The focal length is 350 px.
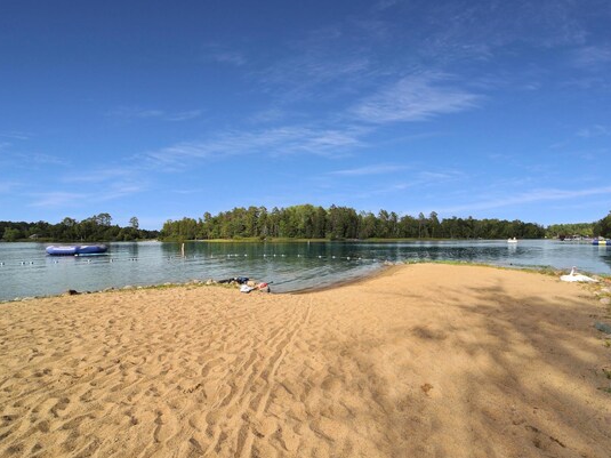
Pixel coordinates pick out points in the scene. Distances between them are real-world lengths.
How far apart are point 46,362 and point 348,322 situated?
865cm

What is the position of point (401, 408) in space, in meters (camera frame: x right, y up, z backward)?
(1.79, -3.35, -6.39)

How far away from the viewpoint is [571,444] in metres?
5.22

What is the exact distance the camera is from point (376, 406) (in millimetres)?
6448

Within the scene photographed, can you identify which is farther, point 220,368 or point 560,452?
point 220,368

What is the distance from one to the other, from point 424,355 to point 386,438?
12.8ft

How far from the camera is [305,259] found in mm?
55983

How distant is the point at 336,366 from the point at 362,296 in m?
10.3

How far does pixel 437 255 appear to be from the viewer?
68.6m

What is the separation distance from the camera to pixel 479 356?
8751mm

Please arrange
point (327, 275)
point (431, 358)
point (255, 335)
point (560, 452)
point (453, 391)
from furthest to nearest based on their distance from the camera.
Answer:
point (327, 275)
point (255, 335)
point (431, 358)
point (453, 391)
point (560, 452)

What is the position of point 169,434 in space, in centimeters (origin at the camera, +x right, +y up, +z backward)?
(-205, -314, -538)

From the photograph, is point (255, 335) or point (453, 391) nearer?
point (453, 391)

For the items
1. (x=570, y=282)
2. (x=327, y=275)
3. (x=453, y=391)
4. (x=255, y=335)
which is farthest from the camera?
(x=327, y=275)

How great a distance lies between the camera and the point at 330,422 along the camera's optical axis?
589 centimetres

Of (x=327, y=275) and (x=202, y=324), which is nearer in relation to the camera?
(x=202, y=324)

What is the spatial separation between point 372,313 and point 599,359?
23.7 feet

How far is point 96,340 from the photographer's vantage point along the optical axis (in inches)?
390

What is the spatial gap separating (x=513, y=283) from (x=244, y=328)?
17.1 metres

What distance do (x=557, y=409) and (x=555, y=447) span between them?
1.37 m

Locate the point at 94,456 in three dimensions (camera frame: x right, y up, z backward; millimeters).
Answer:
(-2835, -3075, -4819)

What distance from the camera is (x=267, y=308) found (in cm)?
1525

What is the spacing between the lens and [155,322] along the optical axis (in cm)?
1224
